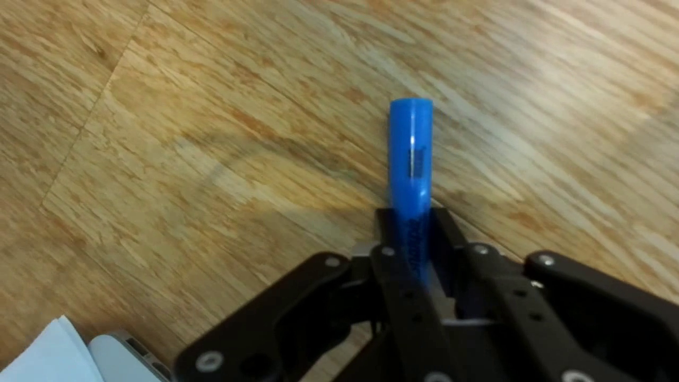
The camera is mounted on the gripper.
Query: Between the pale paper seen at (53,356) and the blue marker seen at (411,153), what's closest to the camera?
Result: the blue marker
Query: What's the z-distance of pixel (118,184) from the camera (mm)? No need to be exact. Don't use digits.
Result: two hundred fifteen millimetres
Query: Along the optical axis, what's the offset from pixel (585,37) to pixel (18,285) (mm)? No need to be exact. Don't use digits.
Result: sixty-nine millimetres
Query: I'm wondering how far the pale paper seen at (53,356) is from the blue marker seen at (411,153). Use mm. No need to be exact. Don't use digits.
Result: two hundred seven millimetres
